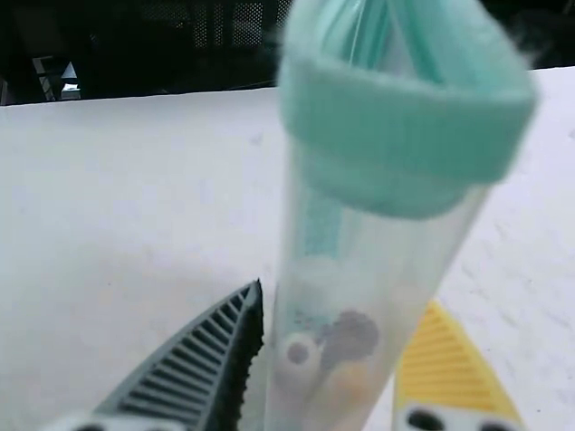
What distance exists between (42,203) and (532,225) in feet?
1.352

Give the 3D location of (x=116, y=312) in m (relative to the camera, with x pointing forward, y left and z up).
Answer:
(0.265, 0.111, -0.063)

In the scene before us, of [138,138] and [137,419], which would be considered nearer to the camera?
[137,419]

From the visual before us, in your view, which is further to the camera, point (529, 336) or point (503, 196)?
point (503, 196)

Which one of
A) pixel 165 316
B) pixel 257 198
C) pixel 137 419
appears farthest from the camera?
pixel 257 198

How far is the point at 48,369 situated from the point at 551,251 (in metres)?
0.375

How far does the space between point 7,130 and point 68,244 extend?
0.170 m

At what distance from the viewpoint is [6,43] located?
111.8cm

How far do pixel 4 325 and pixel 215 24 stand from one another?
17.54 inches

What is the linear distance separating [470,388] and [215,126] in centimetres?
38.0

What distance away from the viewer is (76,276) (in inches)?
11.12

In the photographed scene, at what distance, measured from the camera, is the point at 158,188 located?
0.351 meters

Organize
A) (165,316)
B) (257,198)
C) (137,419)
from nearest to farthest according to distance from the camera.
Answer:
(137,419) < (165,316) < (257,198)

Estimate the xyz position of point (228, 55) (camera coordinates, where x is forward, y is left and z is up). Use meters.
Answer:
(0.577, 0.083, 0.225)

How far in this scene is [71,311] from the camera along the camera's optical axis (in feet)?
0.866

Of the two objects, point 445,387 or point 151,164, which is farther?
point 151,164

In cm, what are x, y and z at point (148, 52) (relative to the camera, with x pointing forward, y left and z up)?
(56.1, 19.1, 22.4)

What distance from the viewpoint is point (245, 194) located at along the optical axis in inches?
14.01

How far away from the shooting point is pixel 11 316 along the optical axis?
10.12 inches

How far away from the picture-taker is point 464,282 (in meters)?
0.307

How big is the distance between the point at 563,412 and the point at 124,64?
0.612 meters

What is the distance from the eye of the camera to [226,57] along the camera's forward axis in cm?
57.9

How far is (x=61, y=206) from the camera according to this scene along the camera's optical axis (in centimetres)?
32.7
